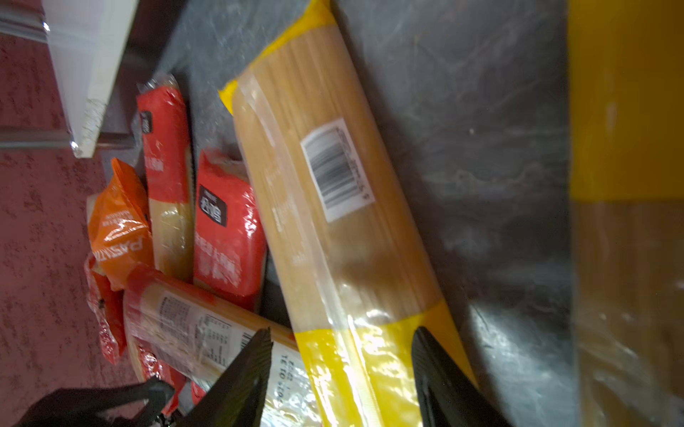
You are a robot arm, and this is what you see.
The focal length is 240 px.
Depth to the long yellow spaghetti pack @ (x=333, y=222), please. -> 115 millimetres
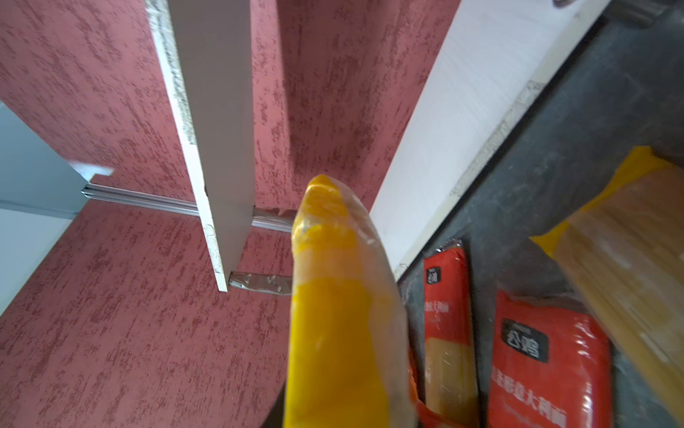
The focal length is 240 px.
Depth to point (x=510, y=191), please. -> 266 millimetres
